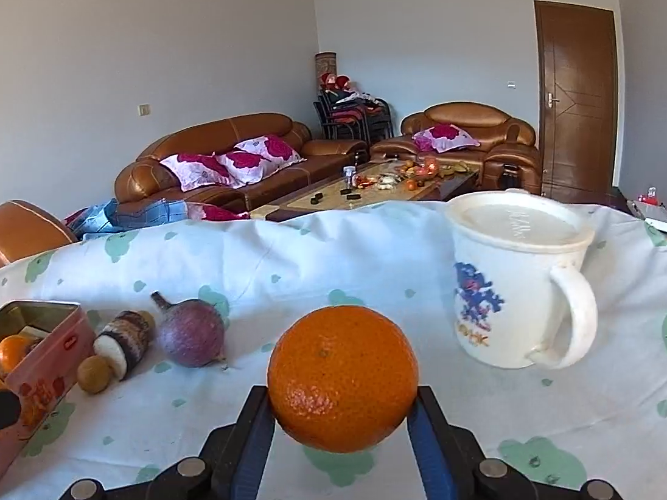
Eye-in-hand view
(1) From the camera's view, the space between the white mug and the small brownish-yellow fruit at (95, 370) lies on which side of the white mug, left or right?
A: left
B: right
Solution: A
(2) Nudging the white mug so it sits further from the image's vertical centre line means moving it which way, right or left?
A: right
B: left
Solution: A
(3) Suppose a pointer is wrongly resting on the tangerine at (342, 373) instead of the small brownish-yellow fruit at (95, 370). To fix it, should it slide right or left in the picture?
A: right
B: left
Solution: B
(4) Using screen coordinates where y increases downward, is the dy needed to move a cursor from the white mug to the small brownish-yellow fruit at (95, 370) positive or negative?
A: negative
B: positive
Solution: B
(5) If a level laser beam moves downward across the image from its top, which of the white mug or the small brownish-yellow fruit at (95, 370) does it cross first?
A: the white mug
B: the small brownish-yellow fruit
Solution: A
